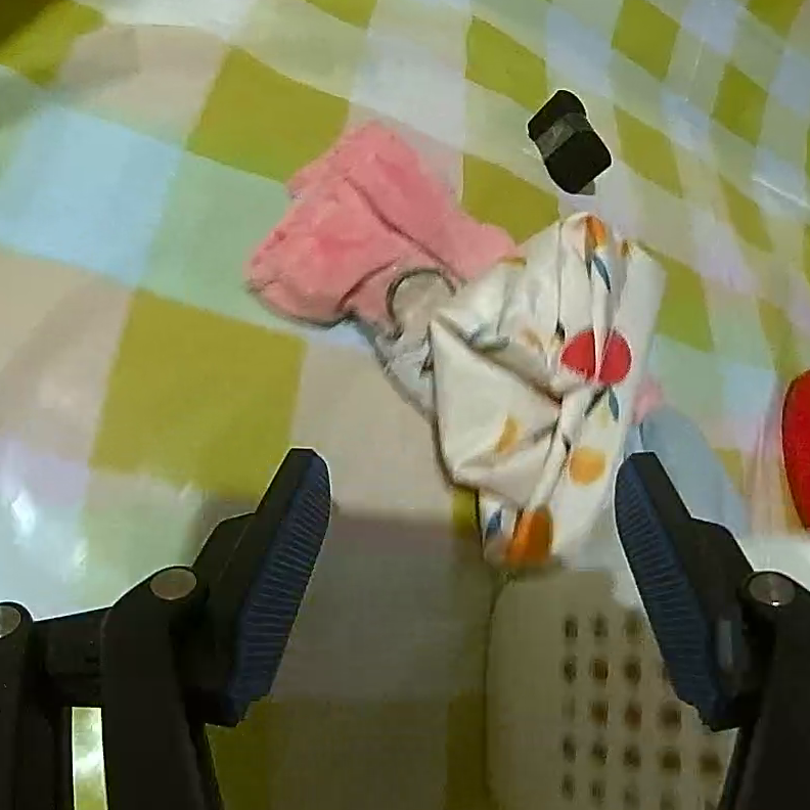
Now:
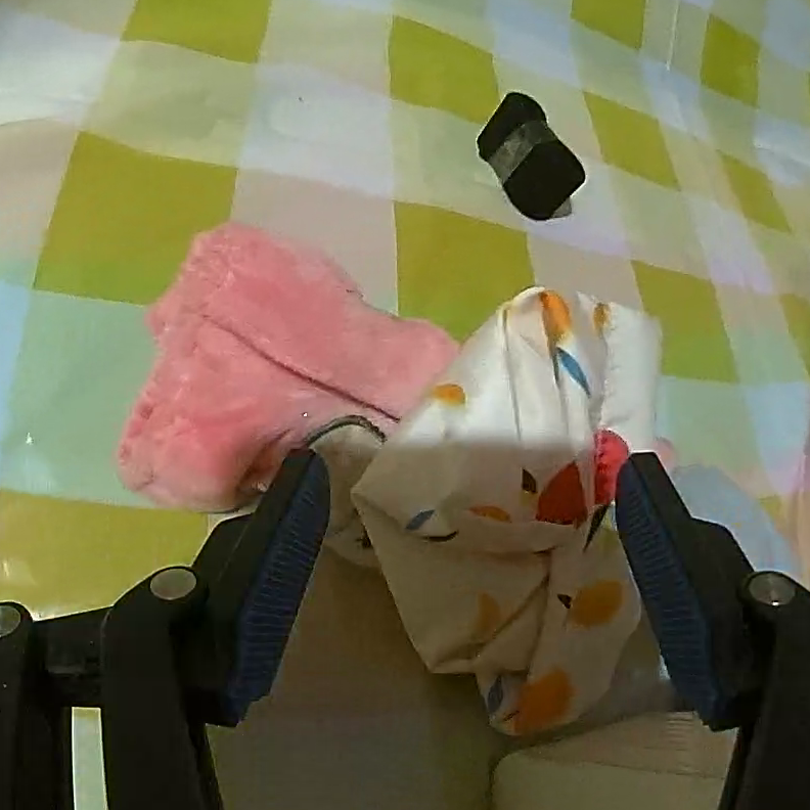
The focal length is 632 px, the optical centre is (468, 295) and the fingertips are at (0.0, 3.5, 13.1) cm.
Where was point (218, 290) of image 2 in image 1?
[360, 162]
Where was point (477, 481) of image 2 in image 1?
[530, 319]
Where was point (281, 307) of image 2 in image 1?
[402, 184]
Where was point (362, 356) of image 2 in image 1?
[452, 233]
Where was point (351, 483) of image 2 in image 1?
[431, 308]
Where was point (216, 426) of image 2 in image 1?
[337, 250]
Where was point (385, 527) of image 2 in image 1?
[451, 338]
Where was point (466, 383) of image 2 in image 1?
[529, 256]
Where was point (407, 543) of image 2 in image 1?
[466, 354]
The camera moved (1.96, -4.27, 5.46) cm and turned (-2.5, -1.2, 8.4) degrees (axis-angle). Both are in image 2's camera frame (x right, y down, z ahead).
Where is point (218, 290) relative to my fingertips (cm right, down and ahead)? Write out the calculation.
Same point in image 1: (360, 162)
Lens distortion: small
Corrected for the turn = (360, 162) rotated by (2.5, 1.2, -8.4) degrees = (352, 150)
Parallax in y = 150 - 290 = -140 px
Pixels from centre = 150 - 295 = -145 px
Depth = (focal length × move down - pixels from centre × move ahead) / parallax = (632 × (-4.27) - (-145) × 5.46) / (-140) = (-2698.64 - (-791.7)) / (-140) = -1906.94 / (-140) = 13.6 cm
Right of the camera ≈ -5.7 cm
Down from the camera ≈ -0.1 cm
From the fingertips = (right, down, depth) - fingertips = (-5.7, -0.1, 13.6) - (0.0, 3.5, 13.1) = (-5.7, -3.6, 0.5) cm
Between the fingers? no
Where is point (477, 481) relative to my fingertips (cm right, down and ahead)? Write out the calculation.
Same point in image 1: (530, 319)
Lens distortion: small
Corrected for the turn = (530, 319) rotated by (2.5, 1.2, -8.4) degrees = (544, 281)
Parallax in y = 281 - 481 = -200 px
Pixels from centre = 281 - 295 = -14 px
Depth = (focal length × move down - pixels from centre × move ahead) / parallax = (632 × (-4.27) - (-14) × 5.46) / (-200) = (-2698.64 - (-76.44)) / (-200) = -2622.2 / (-200) = 13.1 cm
Right of the camera = (x - centre x) × depth / focal length = (477 - 468) × 13.1 / 632 = 0.2 cm
Down from the camera = (y - centre y) × depth / focal length = (481 - 295) × 13.1 / 632 = 3.9 cm
From the fingertips = (right, down, depth) - fingertips = (0.2, 3.9, 13.1) - (0.0, 3.5, 13.1) = (0.2, 0.4, 0.0) cm
Between the fingers? yes
